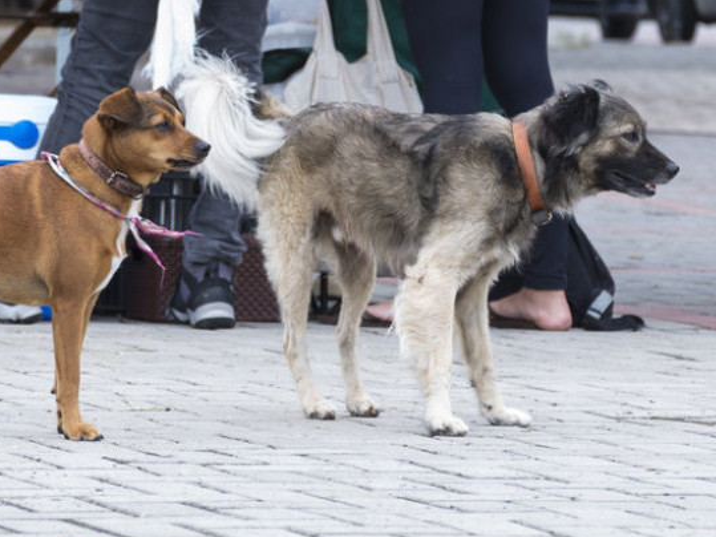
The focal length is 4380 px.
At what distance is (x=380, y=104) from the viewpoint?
15794mm

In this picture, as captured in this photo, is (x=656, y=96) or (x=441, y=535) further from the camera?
(x=656, y=96)

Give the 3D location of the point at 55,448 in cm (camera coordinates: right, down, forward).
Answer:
(-73, 43, 1054)

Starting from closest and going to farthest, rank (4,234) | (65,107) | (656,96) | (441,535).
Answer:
1. (441,535)
2. (4,234)
3. (65,107)
4. (656,96)

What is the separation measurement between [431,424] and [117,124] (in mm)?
1164

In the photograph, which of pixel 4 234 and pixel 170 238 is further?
pixel 170 238

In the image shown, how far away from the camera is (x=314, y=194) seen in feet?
38.6

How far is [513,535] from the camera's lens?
29.3 ft

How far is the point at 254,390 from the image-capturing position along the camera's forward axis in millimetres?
12517

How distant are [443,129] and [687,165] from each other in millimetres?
15270

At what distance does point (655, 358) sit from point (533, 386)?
4.03 feet

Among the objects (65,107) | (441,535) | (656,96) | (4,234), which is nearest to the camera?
(441,535)

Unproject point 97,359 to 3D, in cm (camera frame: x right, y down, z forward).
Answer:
(-80, 28, 1341)

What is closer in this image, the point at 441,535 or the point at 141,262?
the point at 441,535

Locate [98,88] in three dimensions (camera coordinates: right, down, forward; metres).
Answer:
(-0.85, -0.59, 14.32)

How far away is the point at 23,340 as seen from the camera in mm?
14183

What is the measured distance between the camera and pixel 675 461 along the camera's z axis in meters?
10.6

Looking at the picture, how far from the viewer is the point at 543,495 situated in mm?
9757

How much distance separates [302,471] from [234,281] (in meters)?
5.11

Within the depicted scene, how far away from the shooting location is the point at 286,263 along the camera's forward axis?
1176cm

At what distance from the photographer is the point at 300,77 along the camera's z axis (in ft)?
51.7

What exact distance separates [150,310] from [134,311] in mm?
124

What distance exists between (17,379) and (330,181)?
1392 millimetres
